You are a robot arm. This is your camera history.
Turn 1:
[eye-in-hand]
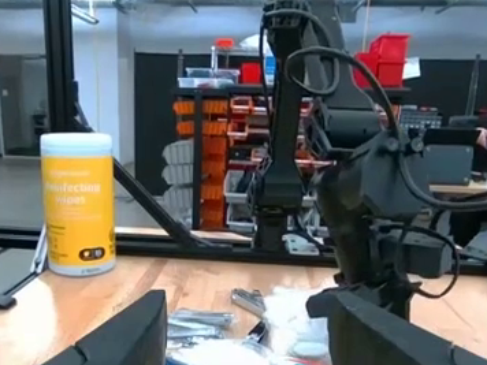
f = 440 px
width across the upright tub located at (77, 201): 0.107 meters
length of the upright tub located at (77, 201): 0.216 meters
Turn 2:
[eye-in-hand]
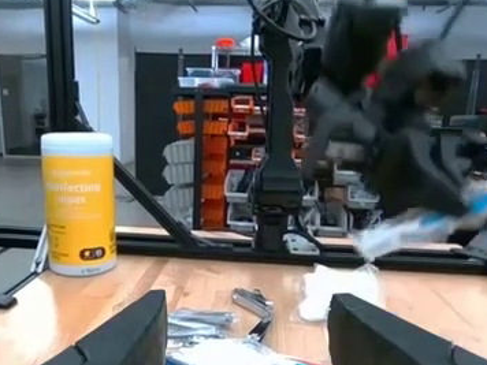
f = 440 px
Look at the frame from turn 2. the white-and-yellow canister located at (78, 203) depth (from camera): 0.661 meters
